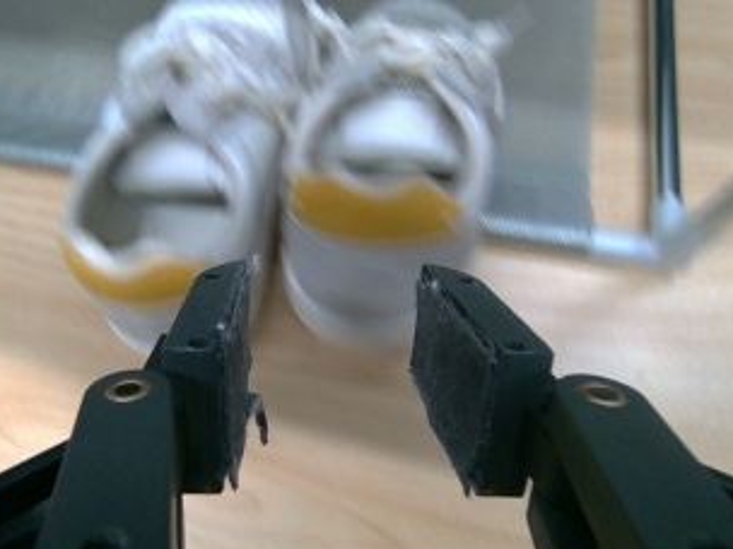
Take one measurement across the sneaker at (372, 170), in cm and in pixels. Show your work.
True size ≈ 5.9 cm
Edge pixels: (287, 157), (487, 189)
Size in the image = √((487 − 287)² + (189 − 157)²) = 203 px
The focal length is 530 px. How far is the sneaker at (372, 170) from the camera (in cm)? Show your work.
Distance from the camera = focal length × true size ÷ size in the image = 530 × 5.9 ÷ 203 = 15.4 cm
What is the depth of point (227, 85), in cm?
16.2
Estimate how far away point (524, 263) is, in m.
0.206
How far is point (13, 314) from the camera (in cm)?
21.6
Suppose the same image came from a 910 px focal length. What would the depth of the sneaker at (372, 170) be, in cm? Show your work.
Distance from the camera = focal length × true size ÷ size in the image = 910 × 5.9 ÷ 203 = 26.4 cm
